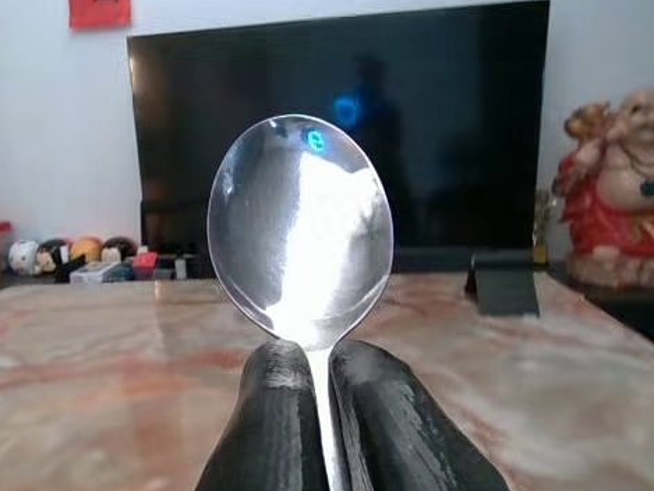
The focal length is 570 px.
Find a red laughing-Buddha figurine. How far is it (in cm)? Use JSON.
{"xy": [632, 182], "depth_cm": 131.8}
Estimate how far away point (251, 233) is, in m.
0.122
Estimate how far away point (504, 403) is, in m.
0.433
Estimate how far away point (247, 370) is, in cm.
9.3
